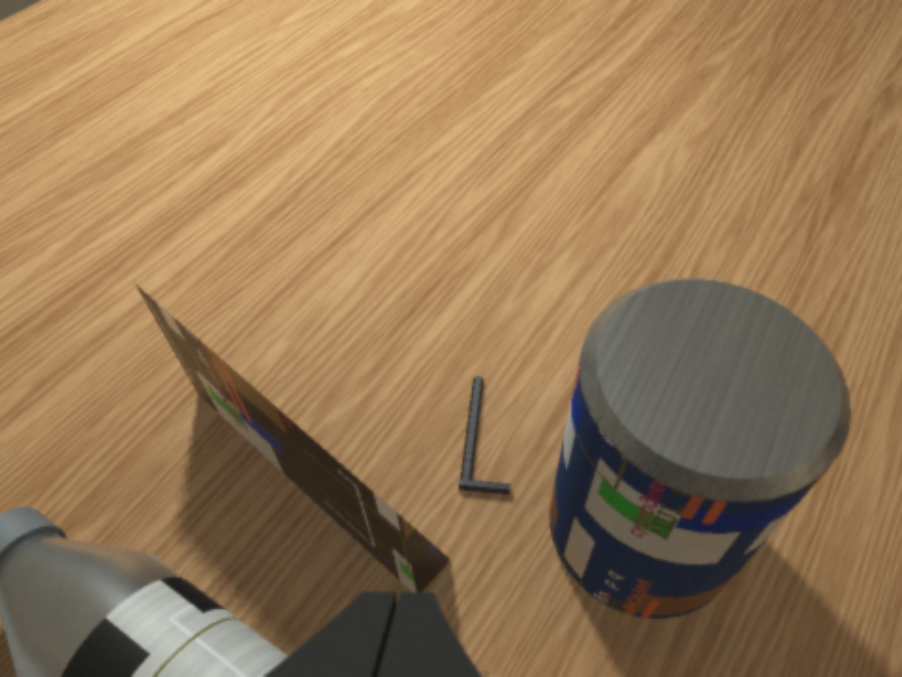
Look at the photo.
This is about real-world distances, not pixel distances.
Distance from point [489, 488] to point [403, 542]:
6.9 cm
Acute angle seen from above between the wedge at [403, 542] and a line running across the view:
42°
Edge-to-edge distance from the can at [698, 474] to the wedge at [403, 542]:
4.0 cm
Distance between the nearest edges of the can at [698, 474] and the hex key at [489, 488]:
1.7 cm
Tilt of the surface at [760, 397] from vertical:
90°
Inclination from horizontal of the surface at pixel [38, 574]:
22°
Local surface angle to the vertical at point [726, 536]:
0°
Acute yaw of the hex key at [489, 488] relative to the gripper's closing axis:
84°
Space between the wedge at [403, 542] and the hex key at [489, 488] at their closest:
2.3 cm
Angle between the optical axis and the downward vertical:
37°
